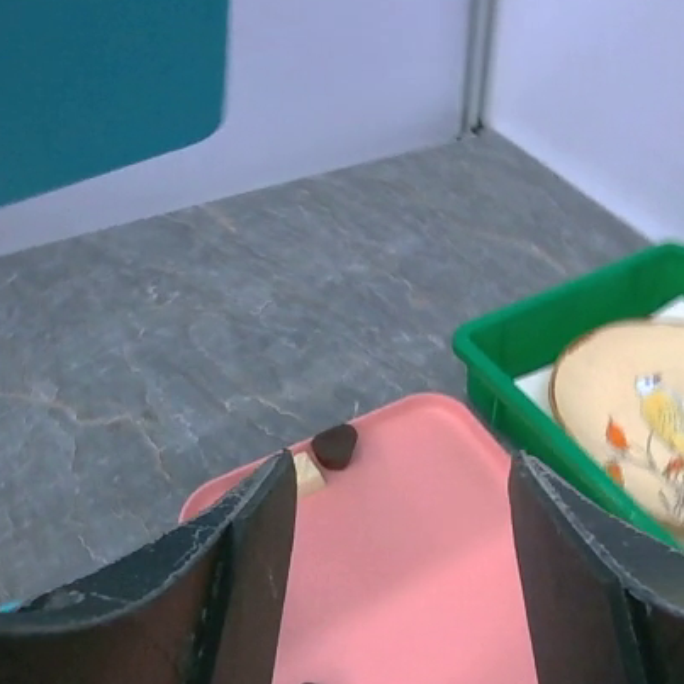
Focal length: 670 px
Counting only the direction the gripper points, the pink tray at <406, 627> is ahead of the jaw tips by 6.4 cm.
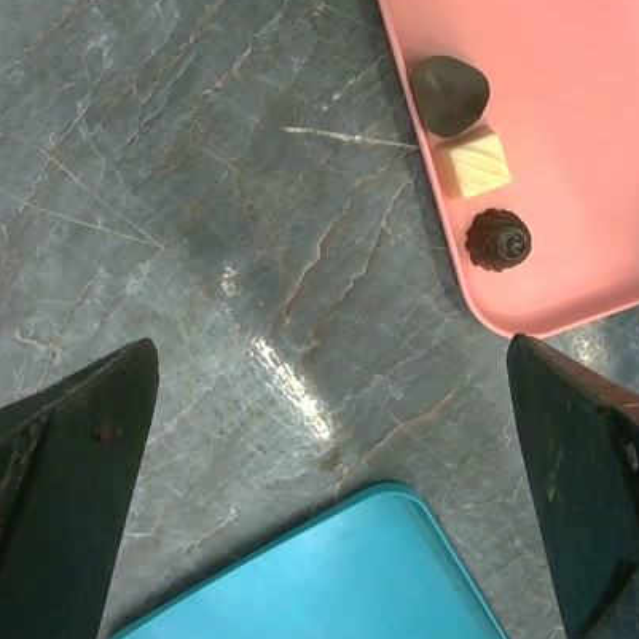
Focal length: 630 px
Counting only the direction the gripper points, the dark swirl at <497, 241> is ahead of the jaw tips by 10.7 cm.
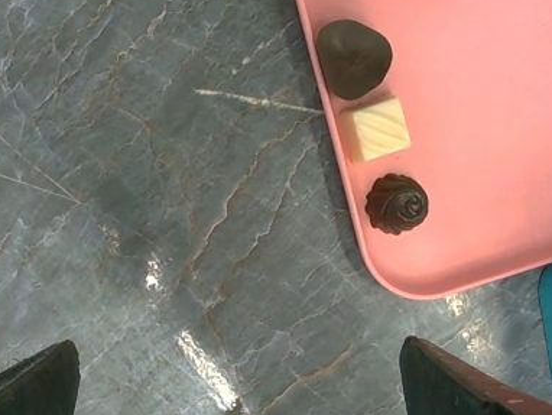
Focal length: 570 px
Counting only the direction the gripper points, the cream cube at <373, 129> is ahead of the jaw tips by 13.5 cm.
